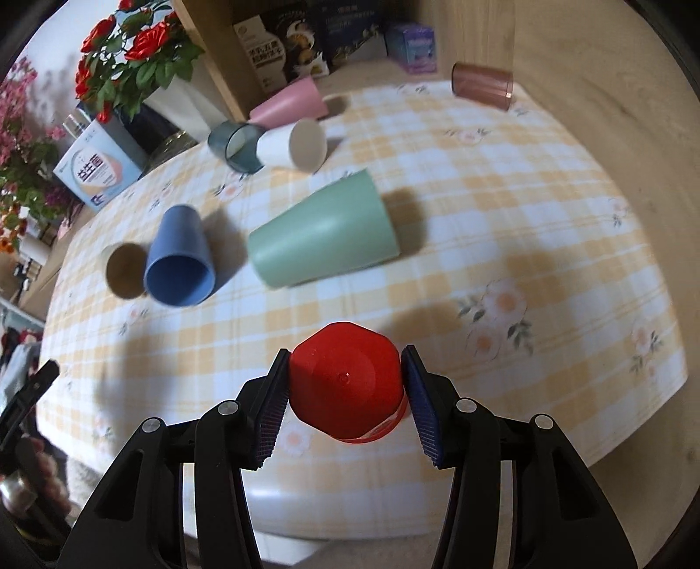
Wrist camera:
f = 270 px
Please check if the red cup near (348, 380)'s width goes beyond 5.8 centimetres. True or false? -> false
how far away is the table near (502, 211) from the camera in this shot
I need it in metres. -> 0.222 metres
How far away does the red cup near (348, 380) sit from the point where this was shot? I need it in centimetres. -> 9.5 centimetres
